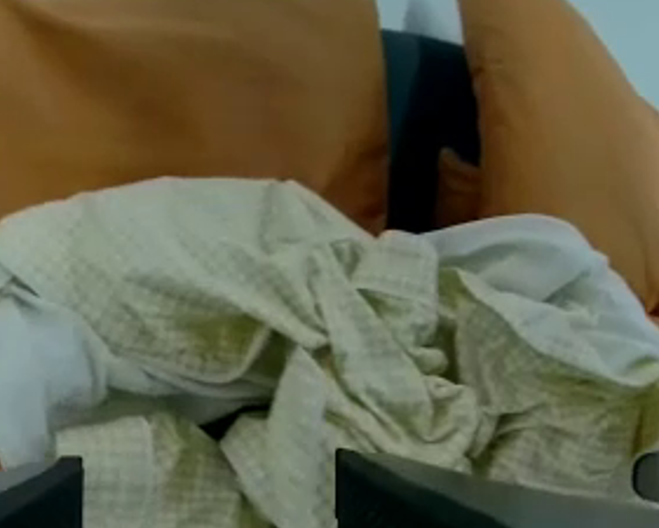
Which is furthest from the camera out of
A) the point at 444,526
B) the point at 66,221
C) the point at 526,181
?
the point at 526,181

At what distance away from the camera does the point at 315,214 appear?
8.28 inches

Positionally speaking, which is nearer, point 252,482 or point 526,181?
point 252,482

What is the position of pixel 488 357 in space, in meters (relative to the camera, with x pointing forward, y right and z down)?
(0.203, 0.092, 0.051)

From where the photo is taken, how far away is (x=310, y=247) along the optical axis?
195 mm

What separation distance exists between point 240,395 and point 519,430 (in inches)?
6.38

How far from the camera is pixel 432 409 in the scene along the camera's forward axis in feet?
0.592

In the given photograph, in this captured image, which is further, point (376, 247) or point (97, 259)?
point (376, 247)

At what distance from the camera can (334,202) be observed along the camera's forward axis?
9.97 inches

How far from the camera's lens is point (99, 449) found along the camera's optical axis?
0.107 meters

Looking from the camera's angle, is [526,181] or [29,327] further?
[526,181]

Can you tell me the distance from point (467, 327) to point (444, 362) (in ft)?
0.083

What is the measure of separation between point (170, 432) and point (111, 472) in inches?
1.36

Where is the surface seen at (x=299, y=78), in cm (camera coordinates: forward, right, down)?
(22.9, -1.5, -12.5)

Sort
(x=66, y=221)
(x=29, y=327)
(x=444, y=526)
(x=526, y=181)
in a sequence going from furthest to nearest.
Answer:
(x=526, y=181), (x=66, y=221), (x=29, y=327), (x=444, y=526)

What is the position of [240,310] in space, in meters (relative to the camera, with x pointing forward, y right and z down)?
(0.152, -0.039, 0.021)

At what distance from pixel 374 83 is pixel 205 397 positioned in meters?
0.280

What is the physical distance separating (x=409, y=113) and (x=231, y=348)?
34.3cm

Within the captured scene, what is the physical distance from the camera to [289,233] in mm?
192

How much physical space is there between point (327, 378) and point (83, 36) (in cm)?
22.8

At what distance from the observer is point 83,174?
5.98 inches

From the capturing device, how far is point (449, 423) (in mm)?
181

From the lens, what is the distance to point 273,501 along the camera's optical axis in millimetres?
136
